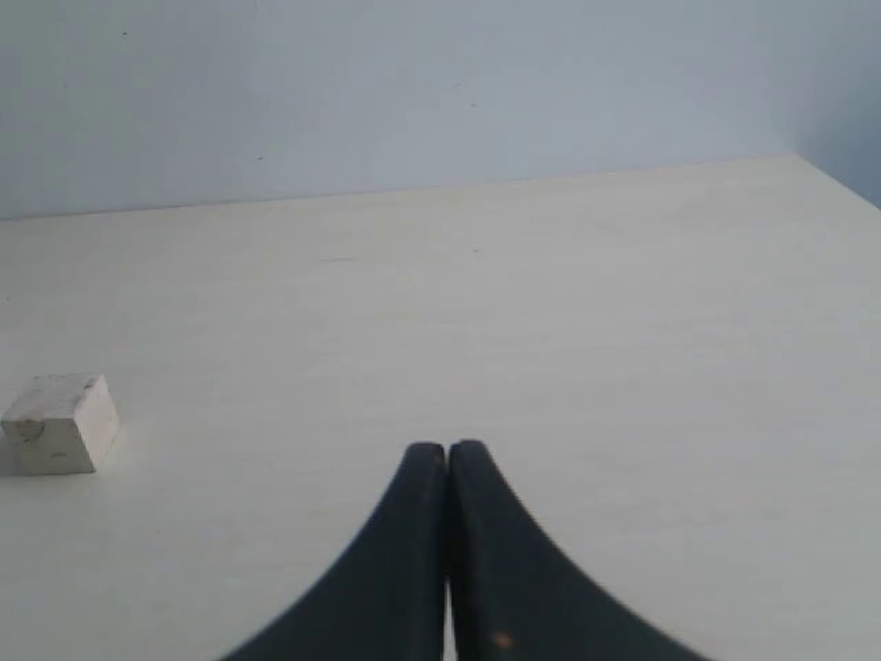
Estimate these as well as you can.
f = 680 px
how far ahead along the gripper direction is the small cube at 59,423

21.8cm

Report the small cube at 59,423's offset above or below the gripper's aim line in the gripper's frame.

11.2cm down

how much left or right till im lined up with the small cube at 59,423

19.9cm to the left

